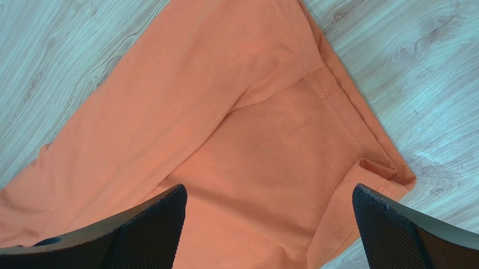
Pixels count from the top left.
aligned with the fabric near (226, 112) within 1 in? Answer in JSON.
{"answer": false}
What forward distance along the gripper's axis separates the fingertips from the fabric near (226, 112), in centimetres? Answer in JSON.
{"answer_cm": 12}
